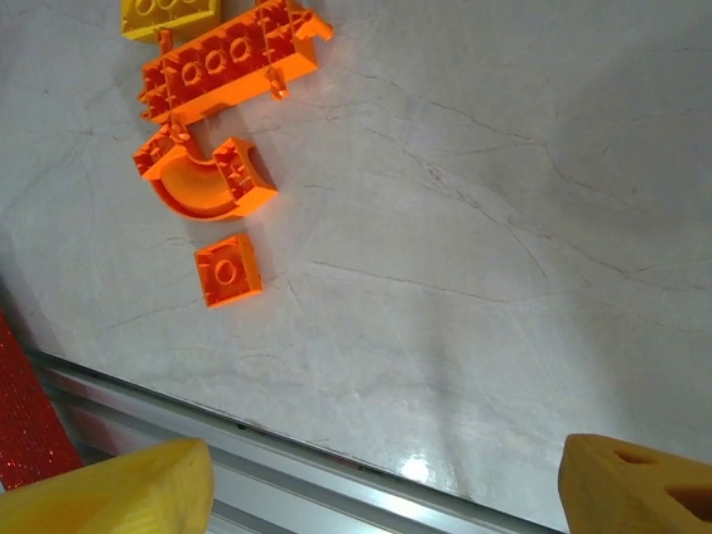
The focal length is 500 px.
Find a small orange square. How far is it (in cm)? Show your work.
Location: (226, 263)
Edges: (220, 241), (235, 300)
Size in pixels = sqrt((235 - 220)^2 + (300 - 241)^2) = 61 px
Actual size ≈ 3.3 cm
Distance from the camera = focal length * actual size / size in pixels = 500 * 3.3 / 61 = 27.0 cm
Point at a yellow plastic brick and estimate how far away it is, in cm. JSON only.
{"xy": [178, 3], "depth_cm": 25.9}
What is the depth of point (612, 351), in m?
0.200
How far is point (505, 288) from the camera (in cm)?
21.6
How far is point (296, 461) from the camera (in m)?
0.261
